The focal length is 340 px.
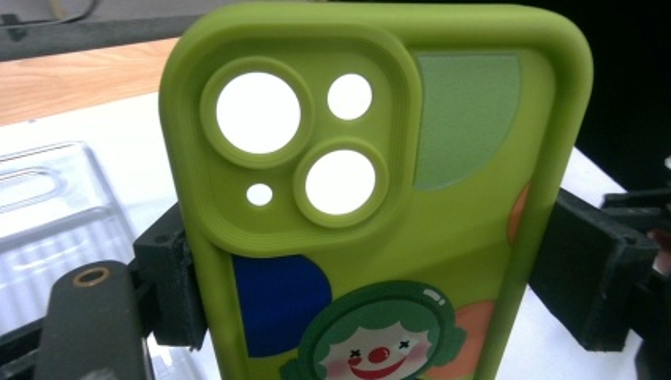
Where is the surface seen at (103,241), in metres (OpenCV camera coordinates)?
(-0.173, 0.038, 0.254)

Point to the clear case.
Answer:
(48,206)

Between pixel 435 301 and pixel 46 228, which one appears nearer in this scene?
pixel 435 301

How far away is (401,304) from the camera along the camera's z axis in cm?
7.4

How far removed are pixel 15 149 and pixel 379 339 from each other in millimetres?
340

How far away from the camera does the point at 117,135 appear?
12.13 inches

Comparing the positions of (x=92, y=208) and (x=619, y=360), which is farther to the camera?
(x=619, y=360)

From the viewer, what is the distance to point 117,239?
0.258m

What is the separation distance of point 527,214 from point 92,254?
282 millimetres

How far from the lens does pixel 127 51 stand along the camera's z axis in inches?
15.09

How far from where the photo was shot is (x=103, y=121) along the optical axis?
1.024 feet

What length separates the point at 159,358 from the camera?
0.224m

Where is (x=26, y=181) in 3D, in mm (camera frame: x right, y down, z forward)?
(-239, -7, 263)

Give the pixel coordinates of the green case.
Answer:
(380, 197)

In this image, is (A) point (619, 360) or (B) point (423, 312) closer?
(B) point (423, 312)

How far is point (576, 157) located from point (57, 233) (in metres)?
0.635

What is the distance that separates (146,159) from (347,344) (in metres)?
0.292

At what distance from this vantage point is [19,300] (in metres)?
0.219

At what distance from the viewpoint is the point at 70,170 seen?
278mm
